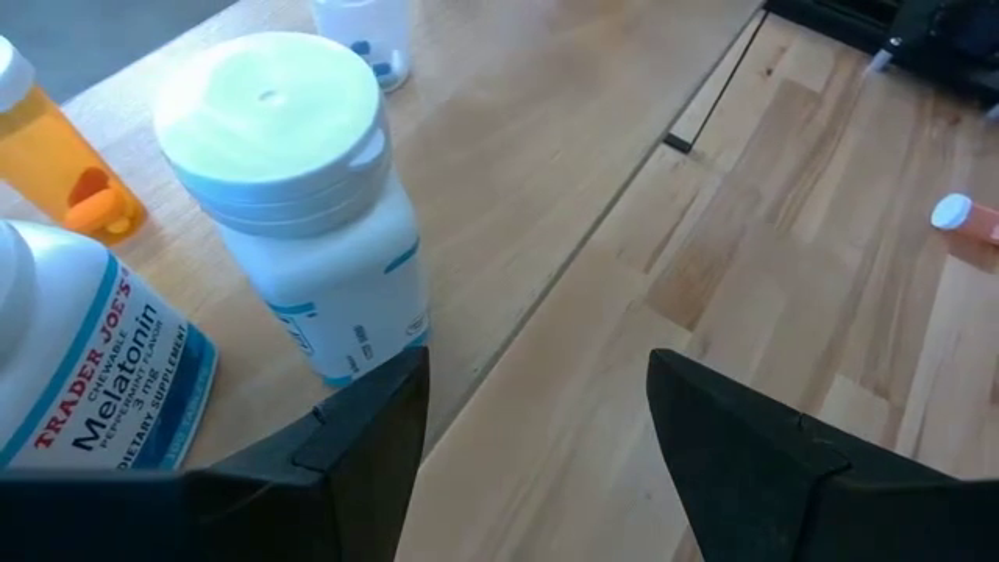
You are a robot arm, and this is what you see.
Q1. After img = np.fliplr(img), which side of the white bottle at 272,130 is the white cap at 952,209 on, right or left?
A1. Left.

Q2. Drawing a vertical divider line midway between the white cap at 952,209 and the orange bottle at 53,166, which side of it is the orange bottle at 53,166 on, left or right?
A2. Left.

Q3. Which of the two gets the smaller horizontal pixel coordinate, the white bottle at 272,130 or the orange bottle at 53,166?
A3. The orange bottle.

